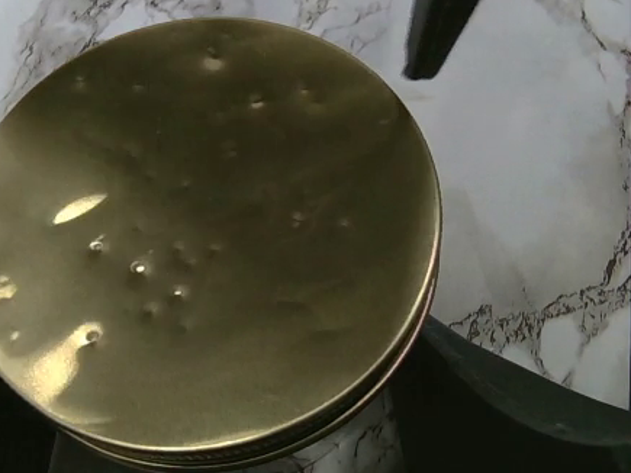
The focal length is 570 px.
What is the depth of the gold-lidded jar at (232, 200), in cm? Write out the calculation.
Physical size ≈ 7.8 cm
Edges: (60, 424), (346, 54)
Size in the image = √((346 - 60)² + (424 - 54)²) = 468 px
Distance = focal length · physical size / size in the image = 570 · 7.8 / 468 = 9.5 cm
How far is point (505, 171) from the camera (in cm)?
17.4
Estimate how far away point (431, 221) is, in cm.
9.0
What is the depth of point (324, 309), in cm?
8.5
